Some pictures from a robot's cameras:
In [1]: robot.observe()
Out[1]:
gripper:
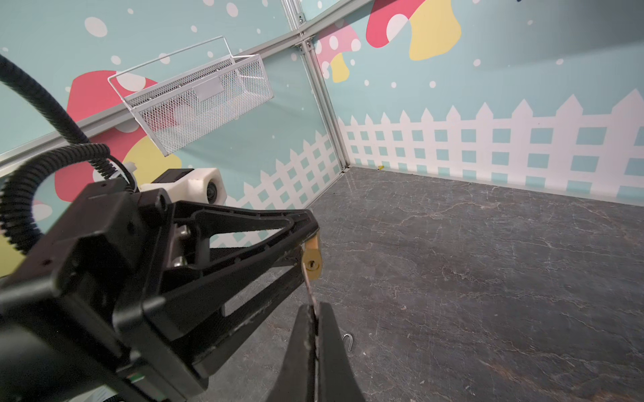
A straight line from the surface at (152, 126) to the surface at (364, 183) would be 0.528 m long.
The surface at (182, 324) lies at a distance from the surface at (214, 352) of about 0.029 m.
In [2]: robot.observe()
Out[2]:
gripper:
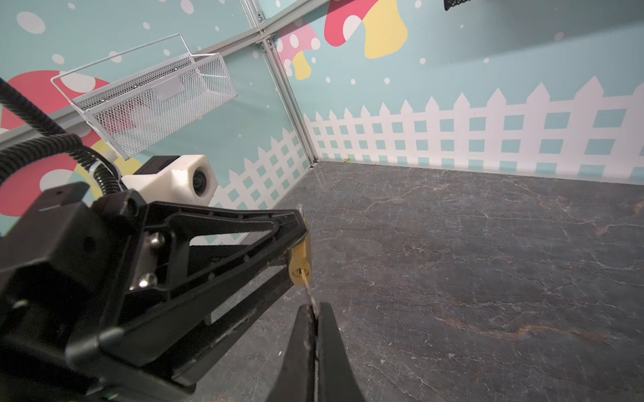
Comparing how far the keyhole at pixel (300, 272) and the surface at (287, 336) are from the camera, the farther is the surface at (287, 336).
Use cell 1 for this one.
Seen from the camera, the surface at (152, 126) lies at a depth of 0.376 m.
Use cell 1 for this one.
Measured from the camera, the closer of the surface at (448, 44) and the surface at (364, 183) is the surface at (448, 44).
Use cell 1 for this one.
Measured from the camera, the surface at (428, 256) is 0.419 m away.
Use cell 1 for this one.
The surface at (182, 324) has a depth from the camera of 0.087 m.
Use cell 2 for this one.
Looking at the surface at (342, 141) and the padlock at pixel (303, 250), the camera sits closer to the padlock at pixel (303, 250).
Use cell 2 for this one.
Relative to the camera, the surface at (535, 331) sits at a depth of 0.281 m.
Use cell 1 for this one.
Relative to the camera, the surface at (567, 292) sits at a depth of 0.301 m.
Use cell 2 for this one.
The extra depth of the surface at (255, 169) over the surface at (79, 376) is 0.655 m.
